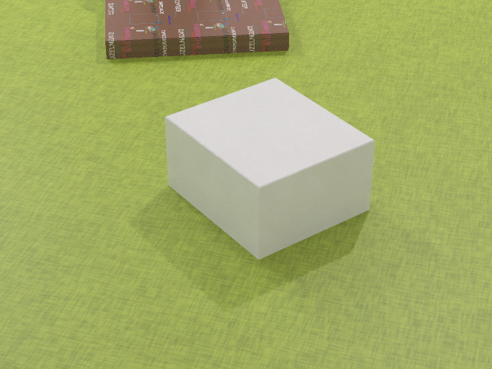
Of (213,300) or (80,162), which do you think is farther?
(80,162)

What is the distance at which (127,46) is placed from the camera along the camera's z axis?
3.597 ft

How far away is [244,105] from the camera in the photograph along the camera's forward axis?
0.889m

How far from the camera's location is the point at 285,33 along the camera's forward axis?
1.108 metres

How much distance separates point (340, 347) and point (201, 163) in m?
0.193

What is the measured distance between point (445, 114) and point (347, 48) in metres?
0.156

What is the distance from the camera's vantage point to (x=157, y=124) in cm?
99.6

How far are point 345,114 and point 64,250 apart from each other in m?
0.311

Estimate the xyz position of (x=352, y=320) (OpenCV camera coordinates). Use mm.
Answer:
(75, 96, 771)

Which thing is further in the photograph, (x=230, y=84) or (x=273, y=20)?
(x=273, y=20)

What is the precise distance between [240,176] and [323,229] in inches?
3.61

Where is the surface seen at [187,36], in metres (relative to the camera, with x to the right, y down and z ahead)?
(-0.058, -0.149, 1.100)

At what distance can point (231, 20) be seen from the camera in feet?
3.712

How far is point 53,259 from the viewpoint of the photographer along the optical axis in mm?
829

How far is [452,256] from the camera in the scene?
0.832m

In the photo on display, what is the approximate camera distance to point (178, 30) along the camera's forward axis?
3.648 feet

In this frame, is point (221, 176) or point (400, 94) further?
point (400, 94)
